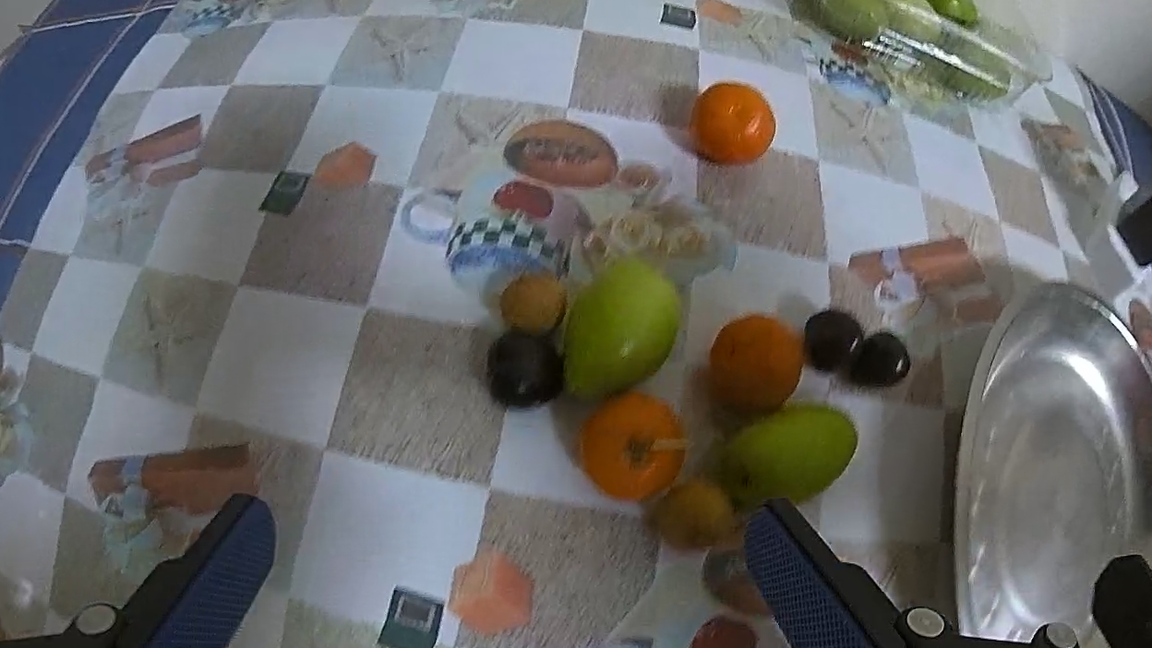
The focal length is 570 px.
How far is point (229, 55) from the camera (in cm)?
30.4
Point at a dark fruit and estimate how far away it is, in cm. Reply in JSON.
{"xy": [830, 335], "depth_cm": 20.1}
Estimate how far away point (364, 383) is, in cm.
22.5
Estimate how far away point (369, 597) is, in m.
0.192
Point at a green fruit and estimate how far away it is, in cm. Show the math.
Position in the image: (625, 314)
Opposite edges: (622, 258), (622, 390)
Size in the image = 390 - 258 = 132 px
Physical size ~ 4.9 cm
Distance = focal length * physical size / size in the image = 570 * 4.9 / 132 = 21.2 cm
